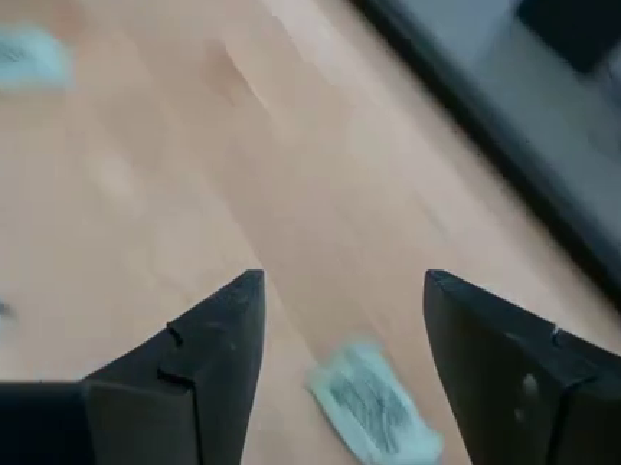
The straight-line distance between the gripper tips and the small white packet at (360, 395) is 8 centimetres.
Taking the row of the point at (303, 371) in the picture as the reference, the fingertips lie above it.
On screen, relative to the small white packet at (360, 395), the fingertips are higher.
